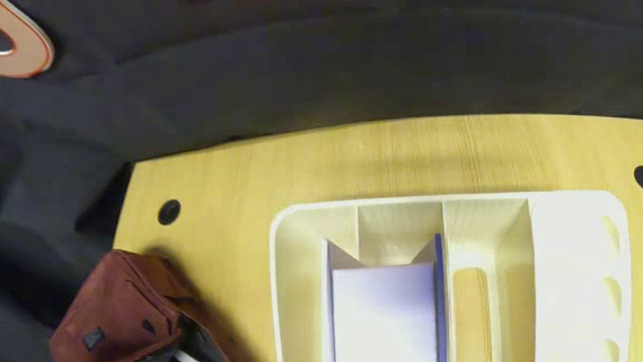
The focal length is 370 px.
Which is nearest the camera out of point (x=560, y=236) and point (x=249, y=105)?
point (x=560, y=236)
Estimate the true distance between point (x=352, y=60) and point (x=560, y=236). (Unit: m)
approximately 0.303 m
What's the depth to point (x=607, y=311)? (Unit: m)
approximately 0.240 m
Say which is more distant from the camera: point (x=423, y=113) or point (x=343, y=298).
point (x=423, y=113)
What is the depth value of point (x=352, y=60)? (Unit: m)
approximately 0.398 m
